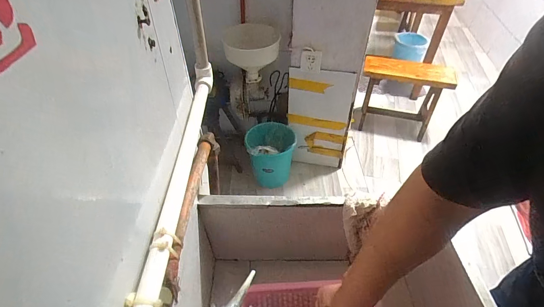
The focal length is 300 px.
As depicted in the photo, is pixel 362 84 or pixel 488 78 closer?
pixel 362 84

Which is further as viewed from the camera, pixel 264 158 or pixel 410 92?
pixel 410 92

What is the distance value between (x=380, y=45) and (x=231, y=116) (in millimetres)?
1714

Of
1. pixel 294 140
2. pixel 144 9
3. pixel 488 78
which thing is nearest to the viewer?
pixel 144 9

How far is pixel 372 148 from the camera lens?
5.813 ft

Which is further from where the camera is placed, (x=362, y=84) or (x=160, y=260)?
(x=362, y=84)

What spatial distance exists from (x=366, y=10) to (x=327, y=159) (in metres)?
0.744

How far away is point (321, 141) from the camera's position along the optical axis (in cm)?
152.5

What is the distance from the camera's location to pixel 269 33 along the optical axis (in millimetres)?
1383

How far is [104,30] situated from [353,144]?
1539mm

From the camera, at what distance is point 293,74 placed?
127.0 cm

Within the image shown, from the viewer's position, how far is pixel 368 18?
1135 mm

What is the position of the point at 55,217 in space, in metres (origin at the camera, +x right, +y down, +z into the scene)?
(-0.372, 0.110, 0.510)

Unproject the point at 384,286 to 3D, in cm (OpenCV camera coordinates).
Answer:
(16.3, 19.3, 43.0)

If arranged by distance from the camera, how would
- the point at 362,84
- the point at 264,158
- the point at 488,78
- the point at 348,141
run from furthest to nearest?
the point at 488,78 > the point at 362,84 > the point at 348,141 > the point at 264,158

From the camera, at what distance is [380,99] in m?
2.100

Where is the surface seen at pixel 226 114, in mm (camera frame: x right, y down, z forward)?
(-225, -193, 1473)

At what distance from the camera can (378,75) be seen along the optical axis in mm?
1650

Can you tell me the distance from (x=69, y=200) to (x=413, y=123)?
5.894ft

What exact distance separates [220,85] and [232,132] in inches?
11.84

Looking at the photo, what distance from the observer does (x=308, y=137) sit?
151.4 cm

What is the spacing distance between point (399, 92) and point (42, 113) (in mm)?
2098

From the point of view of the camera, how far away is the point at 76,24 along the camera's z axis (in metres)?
0.384
